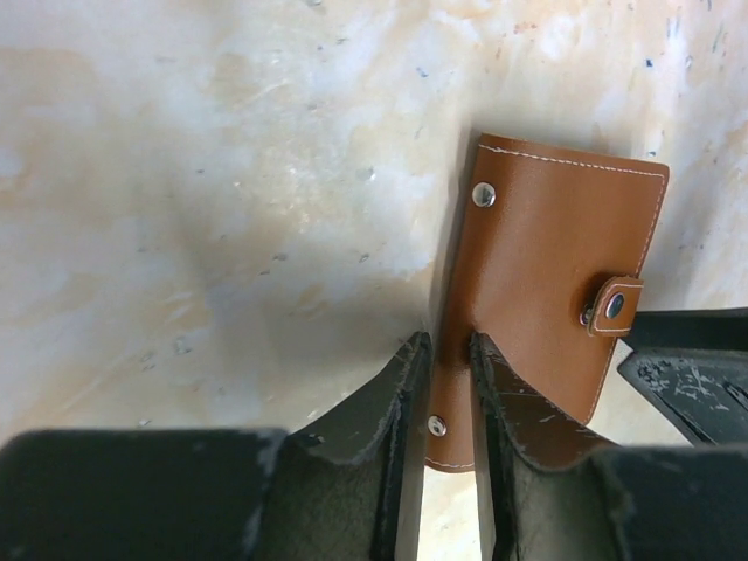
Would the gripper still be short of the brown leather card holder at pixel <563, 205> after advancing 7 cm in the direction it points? No.
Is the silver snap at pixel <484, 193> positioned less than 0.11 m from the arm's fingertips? Yes.
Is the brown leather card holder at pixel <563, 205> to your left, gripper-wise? No.
